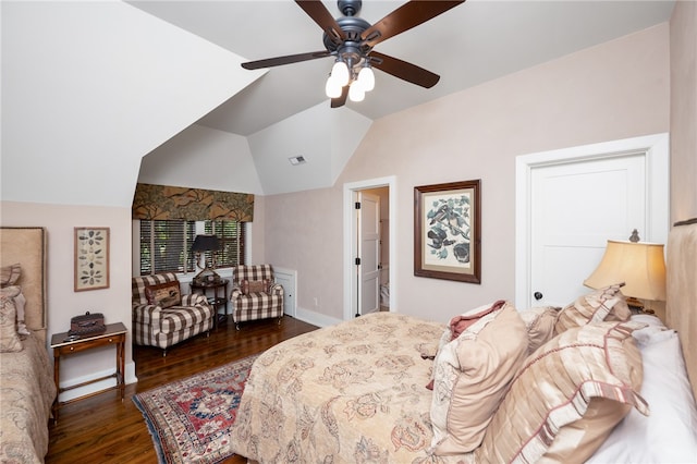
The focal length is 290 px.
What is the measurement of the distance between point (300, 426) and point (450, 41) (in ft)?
8.61

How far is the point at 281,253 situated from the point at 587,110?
4.27 m

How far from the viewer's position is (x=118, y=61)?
2.05m

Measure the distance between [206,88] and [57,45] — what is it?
888 mm

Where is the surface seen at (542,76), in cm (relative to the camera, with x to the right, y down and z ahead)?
(159, -127, 238)

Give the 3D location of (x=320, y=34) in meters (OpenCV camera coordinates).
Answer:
(-0.20, -1.41, 2.07)

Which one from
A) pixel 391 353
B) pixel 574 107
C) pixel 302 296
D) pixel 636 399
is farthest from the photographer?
pixel 302 296

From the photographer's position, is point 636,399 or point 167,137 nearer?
point 636,399

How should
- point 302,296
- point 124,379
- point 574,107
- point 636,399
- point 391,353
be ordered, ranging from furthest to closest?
point 302,296 > point 124,379 > point 574,107 > point 391,353 > point 636,399

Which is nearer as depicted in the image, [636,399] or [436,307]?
[636,399]

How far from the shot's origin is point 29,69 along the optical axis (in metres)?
1.91

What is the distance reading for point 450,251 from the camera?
2.94 m

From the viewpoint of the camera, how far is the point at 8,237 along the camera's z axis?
2.31 metres

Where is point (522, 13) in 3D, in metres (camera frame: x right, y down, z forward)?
(1.10, -1.38, 1.84)

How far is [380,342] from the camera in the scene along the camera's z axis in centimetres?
193

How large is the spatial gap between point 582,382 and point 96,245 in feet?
11.6

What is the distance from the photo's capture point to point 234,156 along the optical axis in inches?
177

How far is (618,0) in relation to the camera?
5.68ft

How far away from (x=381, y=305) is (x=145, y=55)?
450 cm

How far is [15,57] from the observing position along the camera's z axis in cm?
185

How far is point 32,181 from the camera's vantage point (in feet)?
7.74

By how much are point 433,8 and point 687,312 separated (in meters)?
1.52

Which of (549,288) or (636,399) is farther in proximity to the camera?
(549,288)
